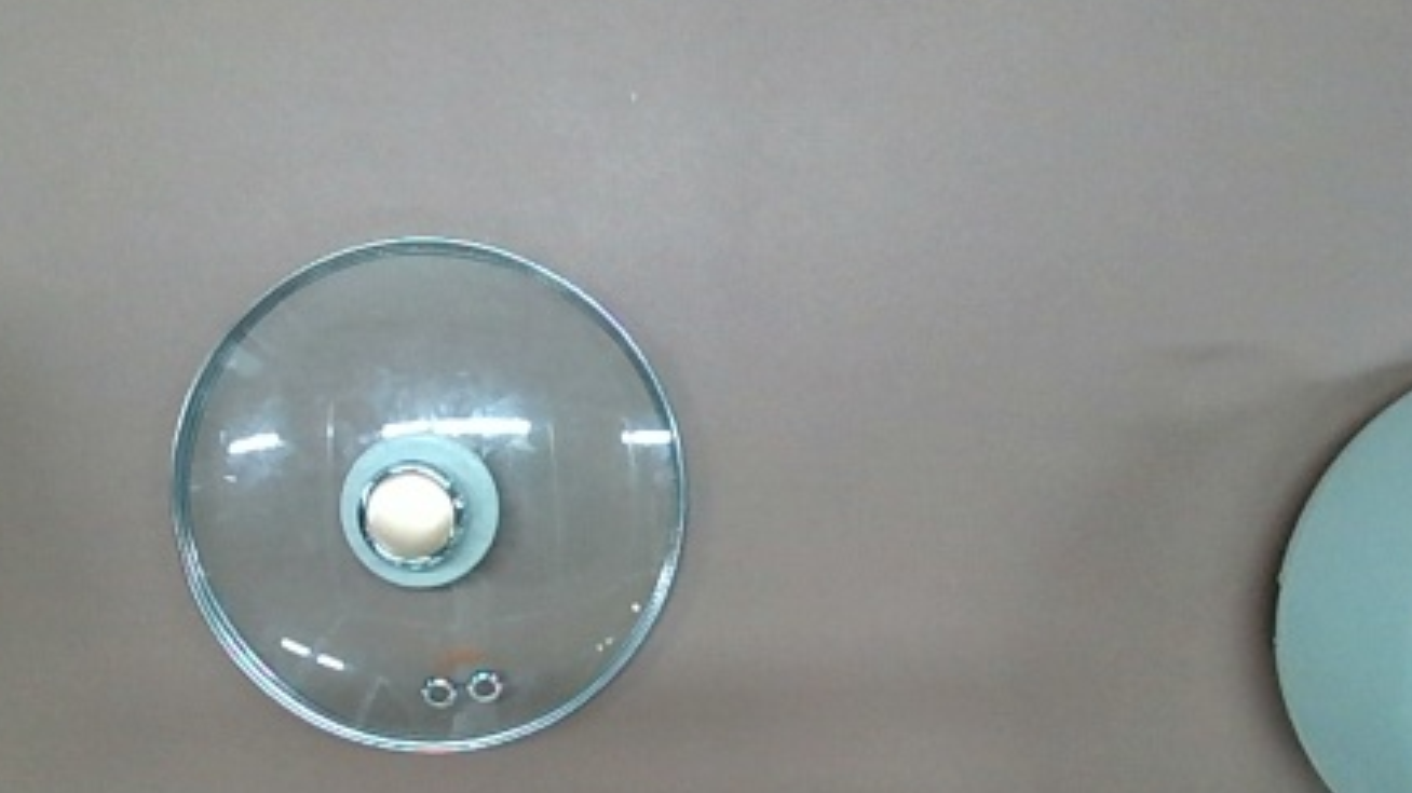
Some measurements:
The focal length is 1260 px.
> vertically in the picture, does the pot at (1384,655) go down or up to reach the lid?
Up
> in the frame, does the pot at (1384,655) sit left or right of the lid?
Right
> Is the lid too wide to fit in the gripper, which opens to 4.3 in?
Yes
